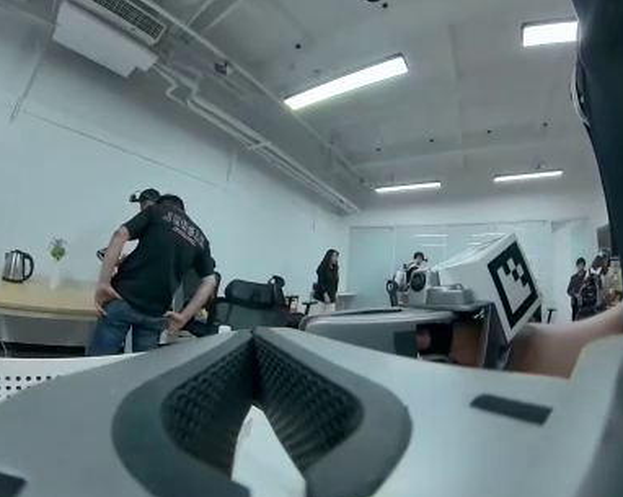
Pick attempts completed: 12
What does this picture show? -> It shows a gripper's jaws up close in a bright office-like room, with several people standing in the background and a device with a black-and-white marker on the right.
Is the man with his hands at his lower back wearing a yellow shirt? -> No, it's black.
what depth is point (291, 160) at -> 3.53 meters, roughly.
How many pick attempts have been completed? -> 12 pick attempts
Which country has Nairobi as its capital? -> Kenya
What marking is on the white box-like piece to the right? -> It has a square black-and-white marker with a blocky pattern.
